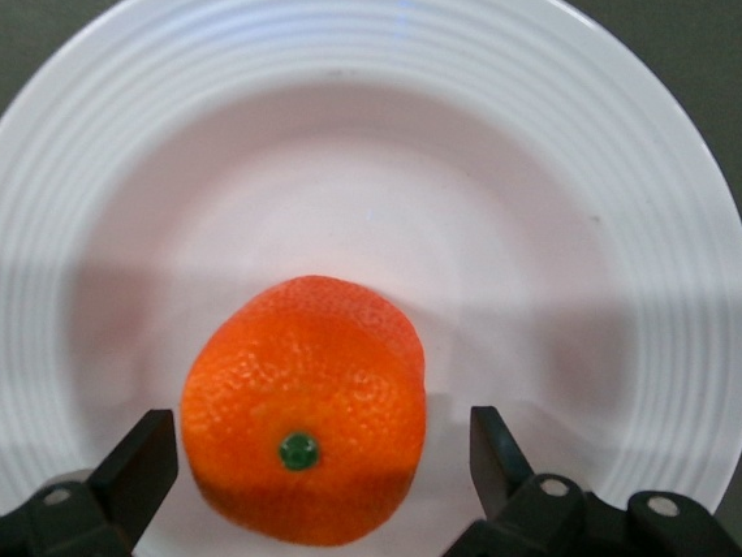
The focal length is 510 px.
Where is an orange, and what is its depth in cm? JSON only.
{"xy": [305, 391], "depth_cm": 11.4}
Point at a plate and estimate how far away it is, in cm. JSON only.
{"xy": [388, 117], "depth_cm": 14.0}
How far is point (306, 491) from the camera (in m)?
0.116
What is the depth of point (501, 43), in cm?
12.5
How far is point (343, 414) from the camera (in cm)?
11.5
